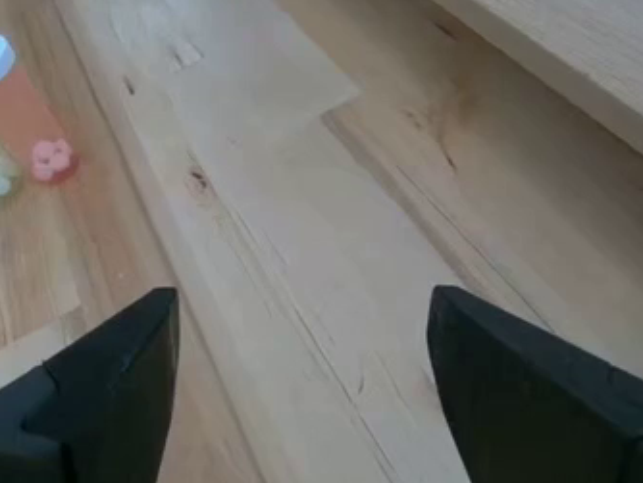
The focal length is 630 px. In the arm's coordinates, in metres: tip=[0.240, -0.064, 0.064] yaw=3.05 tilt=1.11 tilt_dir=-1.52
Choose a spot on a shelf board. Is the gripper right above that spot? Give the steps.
Shelf board: at (628, 14)
Going straight down, the gripper lands at: (374, 461)
Gap right in the picture: about 0.091 m
Gap up in the picture: about 0.096 m
Picture right, in the arm's axes = (cos(yaw), sin(yaw)) = (cos(3.05), sin(3.05)) = (-0.996, 0.091)
Picture up, in the arm's axes = (-sin(yaw), cos(yaw)) = (-0.091, -0.996)
Move = gap right * picture right + gap up * picture up = 0.091 * (-0.996, 0.091) + 0.096 * (-0.091, -0.996) = (-0.099, -0.087) m
New position = tip + move = (0.240, -0.064) + (-0.099, -0.087) = (0.141, -0.151) m
Distance to move = sqrt((-0.099)^2 + (-0.087)^2) = 0.132 m
Lined up (within 0.02 m)? 0.132 >= 0.02, so no
